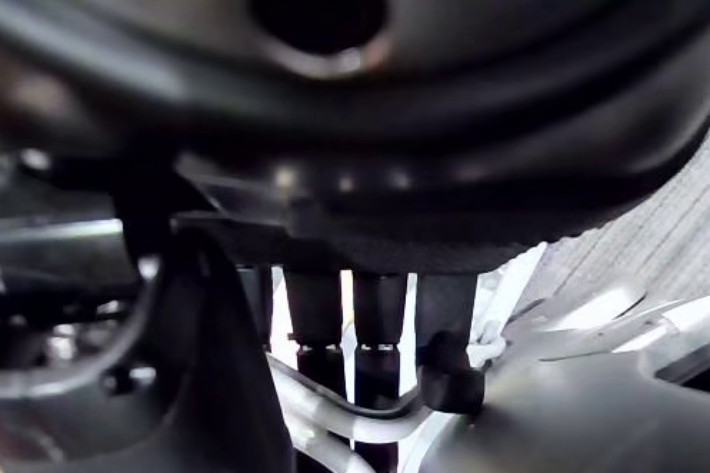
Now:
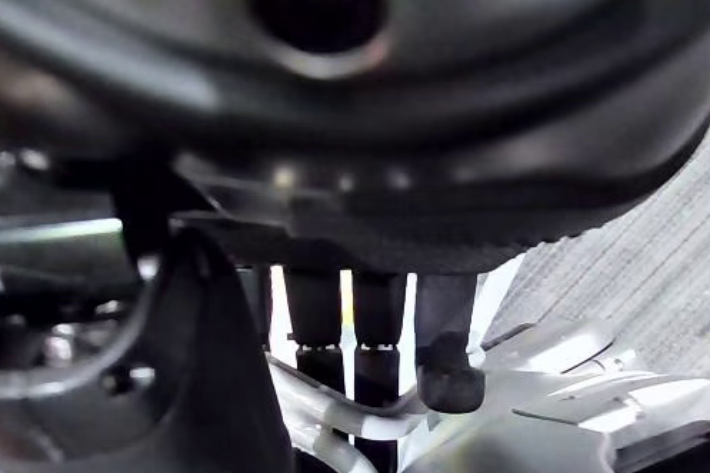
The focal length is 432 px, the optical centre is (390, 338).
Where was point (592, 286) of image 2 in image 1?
[605, 256]
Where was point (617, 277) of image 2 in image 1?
[630, 245]
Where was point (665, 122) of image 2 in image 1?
on the gripper
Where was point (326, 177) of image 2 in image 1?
on the gripper
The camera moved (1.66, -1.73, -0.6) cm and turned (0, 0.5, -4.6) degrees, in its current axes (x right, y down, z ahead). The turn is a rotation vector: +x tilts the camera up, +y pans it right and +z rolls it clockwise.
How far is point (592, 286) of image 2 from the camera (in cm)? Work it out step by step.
Match in image 1: (605, 256)
Lens distortion: small
Corrected for the turn = (605, 256) rotated by (0, -0.5, 4.6) degrees = (606, 274)
Shift in x = 606 − 592 = 14 px
Pixels from centre = 606 − 390 = 216 px
Depth = (focal length × move right − pixels from centre × move ahead) ÷ shift = (432 × 1.66 − 216 × (-0.6)) ÷ 14 = (717.12 − (-129.6)) ÷ 14 = 846.72 ÷ 14 = 60.5 cm
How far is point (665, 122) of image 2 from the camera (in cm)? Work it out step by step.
Match in image 1: it moves with the camera, so can't triangulate
Depth by eye ≈ 4.9 cm
